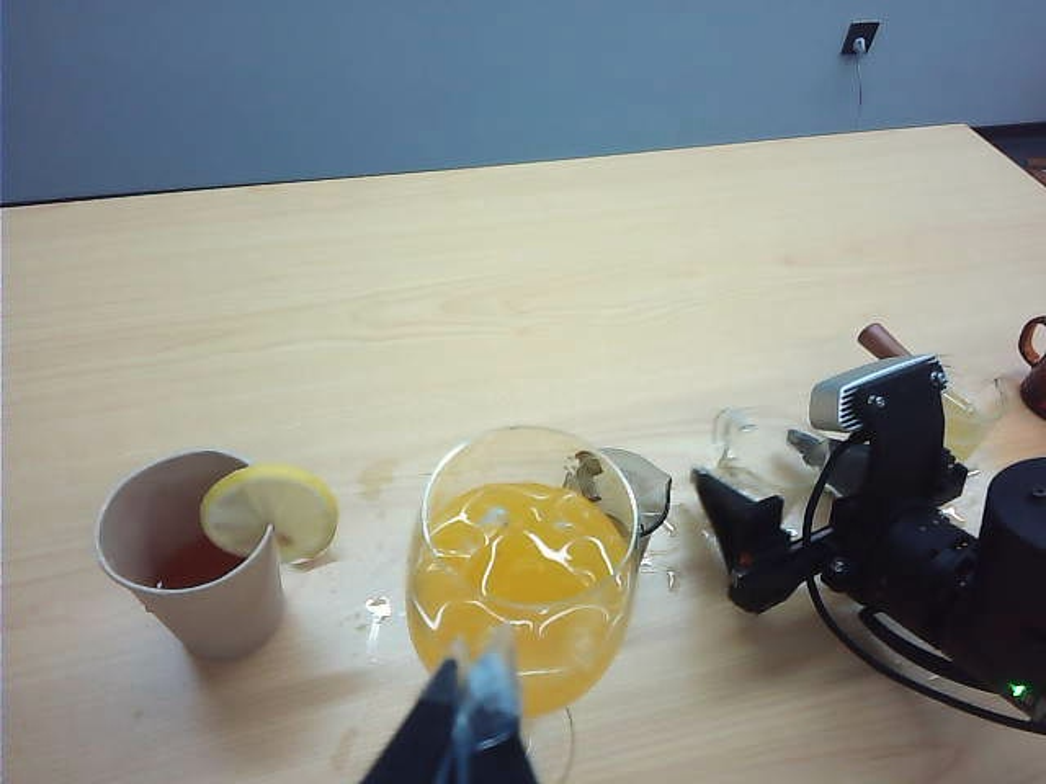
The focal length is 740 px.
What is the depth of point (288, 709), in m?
0.37
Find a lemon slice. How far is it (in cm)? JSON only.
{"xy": [270, 512], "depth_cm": 33.1}
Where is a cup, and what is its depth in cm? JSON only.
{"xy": [755, 446], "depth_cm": 50.6}
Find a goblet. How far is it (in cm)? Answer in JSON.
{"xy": [523, 564], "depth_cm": 24.1}
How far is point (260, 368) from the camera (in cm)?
51.9
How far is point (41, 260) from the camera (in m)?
0.58
